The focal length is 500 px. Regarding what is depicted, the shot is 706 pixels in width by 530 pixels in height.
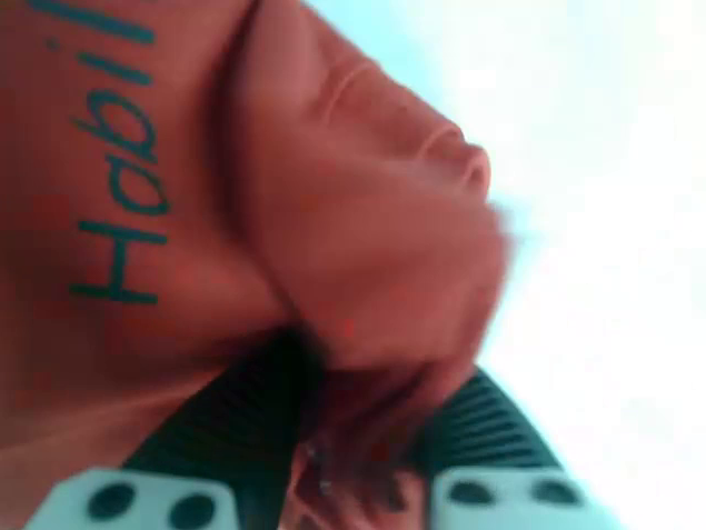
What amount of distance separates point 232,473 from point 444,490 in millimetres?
34

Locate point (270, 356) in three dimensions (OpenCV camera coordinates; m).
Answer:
(-0.019, 0.021, 0.118)

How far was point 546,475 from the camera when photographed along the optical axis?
81 millimetres

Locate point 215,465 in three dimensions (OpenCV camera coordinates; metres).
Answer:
(-0.023, 0.033, 0.085)

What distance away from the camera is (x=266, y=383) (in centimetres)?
10.8

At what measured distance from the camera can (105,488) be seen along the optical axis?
76 millimetres

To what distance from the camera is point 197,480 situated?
3.20 inches

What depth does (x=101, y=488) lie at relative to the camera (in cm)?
7.6

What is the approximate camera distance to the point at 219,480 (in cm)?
8.1

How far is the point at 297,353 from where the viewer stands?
11.9cm

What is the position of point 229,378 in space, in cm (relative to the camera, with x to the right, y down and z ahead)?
(-2.7, 2.5, 10.9)

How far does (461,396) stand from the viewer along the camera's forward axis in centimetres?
10.4

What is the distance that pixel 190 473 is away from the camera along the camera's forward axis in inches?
3.25
